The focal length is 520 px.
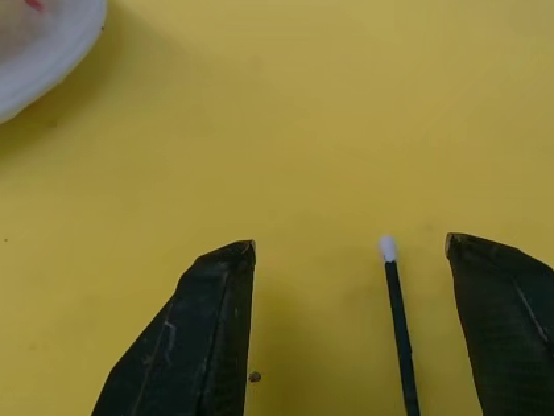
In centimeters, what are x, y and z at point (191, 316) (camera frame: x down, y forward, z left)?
(1.5, 7.1, 1.2)

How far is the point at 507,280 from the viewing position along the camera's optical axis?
0.241ft

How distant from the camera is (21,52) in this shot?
0.147m

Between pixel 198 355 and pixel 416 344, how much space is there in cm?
6.1

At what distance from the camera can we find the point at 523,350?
6.7 centimetres

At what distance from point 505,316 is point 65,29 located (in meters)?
0.144

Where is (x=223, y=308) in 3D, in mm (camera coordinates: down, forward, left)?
(14, 73, 7)

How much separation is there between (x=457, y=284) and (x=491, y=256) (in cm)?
1.5

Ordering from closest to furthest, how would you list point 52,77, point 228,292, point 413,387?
point 228,292 < point 413,387 < point 52,77

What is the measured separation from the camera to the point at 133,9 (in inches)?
7.63

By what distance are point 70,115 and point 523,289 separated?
0.468ft

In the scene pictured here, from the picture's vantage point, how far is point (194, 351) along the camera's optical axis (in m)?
0.066

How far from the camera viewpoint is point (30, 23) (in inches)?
5.91

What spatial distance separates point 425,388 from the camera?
0.103 m

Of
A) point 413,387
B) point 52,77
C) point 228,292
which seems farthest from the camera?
point 52,77

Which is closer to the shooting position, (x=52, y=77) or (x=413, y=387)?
(x=413, y=387)

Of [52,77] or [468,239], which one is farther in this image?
[52,77]

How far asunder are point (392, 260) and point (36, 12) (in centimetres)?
12.6

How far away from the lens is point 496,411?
0.075 meters

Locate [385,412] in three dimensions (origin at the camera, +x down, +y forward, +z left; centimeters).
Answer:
(4.0, 10.0, -2.1)

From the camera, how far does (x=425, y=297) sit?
11.7cm

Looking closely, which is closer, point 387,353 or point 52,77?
point 387,353
